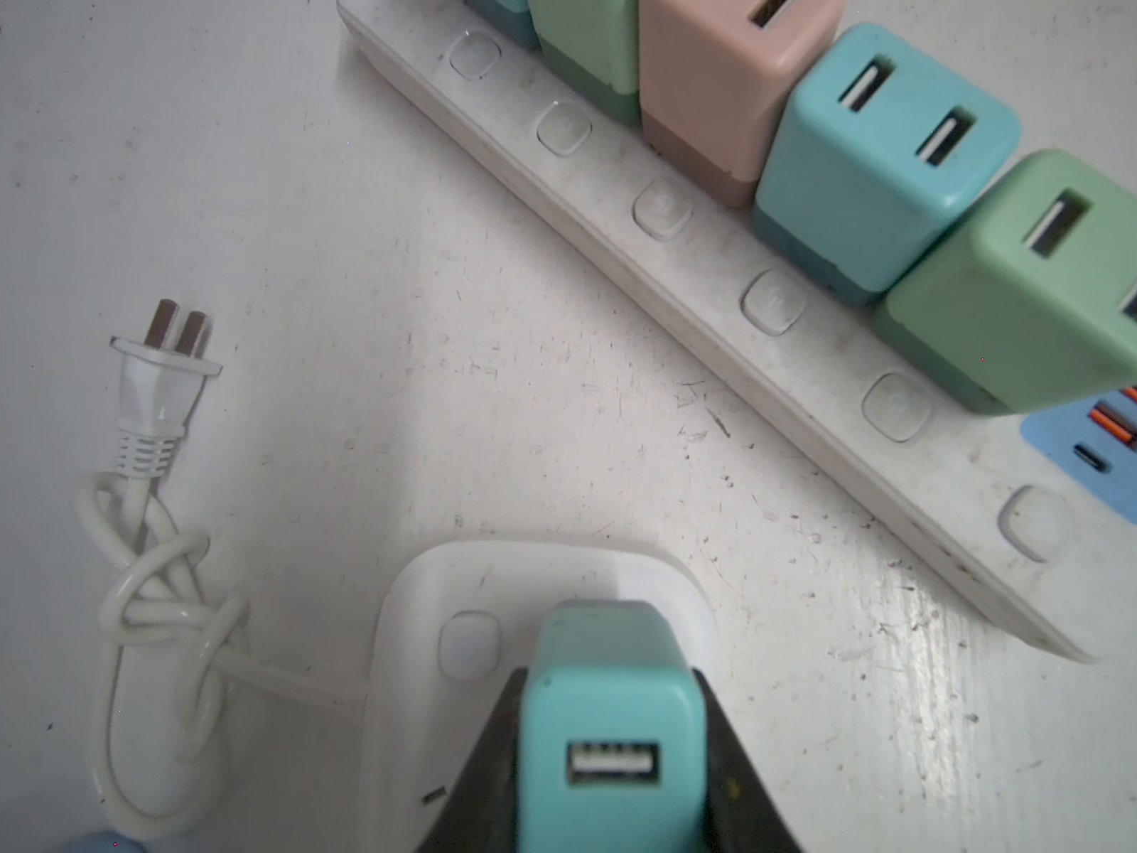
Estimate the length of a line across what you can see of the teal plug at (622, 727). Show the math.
Actual span ≈ 2.6 cm
Opposite edges: (519, 727), (706, 727)
Span in the image = 706 − 519 = 187 px
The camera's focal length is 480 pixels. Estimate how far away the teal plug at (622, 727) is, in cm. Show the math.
Depth = focal length × actual span ÷ span in the image = 480 × 2.6 ÷ 187 = 6.7 cm
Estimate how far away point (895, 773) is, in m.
0.142
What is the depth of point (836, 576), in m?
0.151
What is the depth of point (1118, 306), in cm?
8.3
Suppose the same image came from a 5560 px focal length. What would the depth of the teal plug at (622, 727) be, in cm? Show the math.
Depth = focal length × actual span ÷ span in the image = 5560 × 2.6 ÷ 187 = 77.3 cm
